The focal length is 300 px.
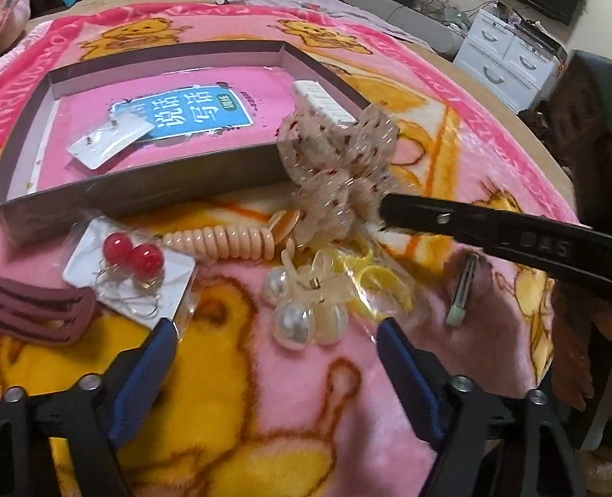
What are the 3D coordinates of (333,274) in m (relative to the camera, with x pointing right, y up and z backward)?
(0.013, -0.012, -0.143)

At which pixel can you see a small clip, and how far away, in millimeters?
(461, 291), 164 millimeters

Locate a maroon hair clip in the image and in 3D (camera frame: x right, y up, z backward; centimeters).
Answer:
(30, 306), at (-13.8, -3.0, -9.9)

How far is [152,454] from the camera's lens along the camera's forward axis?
0.09 meters

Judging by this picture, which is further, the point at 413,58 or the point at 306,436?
the point at 413,58

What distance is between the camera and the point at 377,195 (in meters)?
0.17

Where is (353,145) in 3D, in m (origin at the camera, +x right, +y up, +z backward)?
(0.030, 0.063, -0.174)

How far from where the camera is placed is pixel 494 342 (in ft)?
0.58

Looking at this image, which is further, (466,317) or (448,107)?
(448,107)

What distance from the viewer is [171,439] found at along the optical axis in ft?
0.32

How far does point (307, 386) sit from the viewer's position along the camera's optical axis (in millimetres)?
127

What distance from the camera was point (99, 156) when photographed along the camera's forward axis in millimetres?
167

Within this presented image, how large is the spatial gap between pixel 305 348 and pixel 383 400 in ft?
0.16

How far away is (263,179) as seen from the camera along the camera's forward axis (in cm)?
19.5

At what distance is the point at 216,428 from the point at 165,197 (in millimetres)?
131

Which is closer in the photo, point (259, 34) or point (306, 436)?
point (306, 436)

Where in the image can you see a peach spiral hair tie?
[223, 239]

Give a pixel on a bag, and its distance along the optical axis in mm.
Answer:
(377,277), 158 mm

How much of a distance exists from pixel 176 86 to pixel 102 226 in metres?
0.21

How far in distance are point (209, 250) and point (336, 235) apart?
0.07 m

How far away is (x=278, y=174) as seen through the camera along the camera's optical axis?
19.8 cm

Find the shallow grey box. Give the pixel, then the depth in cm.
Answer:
(140, 190), 14.6 cm

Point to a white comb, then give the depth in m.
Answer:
[322,101], 0.222 m
